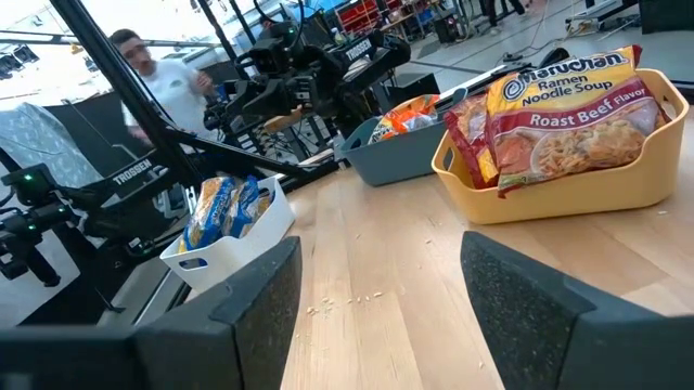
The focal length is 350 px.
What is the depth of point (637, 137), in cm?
27.3
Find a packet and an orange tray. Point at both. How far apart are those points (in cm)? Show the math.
Packet: pixel (575, 112), depth ~ 29.5 cm
Orange tray: pixel (632, 185), depth ~ 27.9 cm
Offset across the image ~ 7.2 cm
Depth offset = 29.5 - 27.9 = 1.6 cm
Straight-line distance = sqrt(offset across the image**2 + depth offset**2) = sqrt(7.2**2 + 1.6**2) = 7.4 cm
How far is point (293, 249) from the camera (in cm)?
9.5
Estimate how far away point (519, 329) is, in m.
0.073
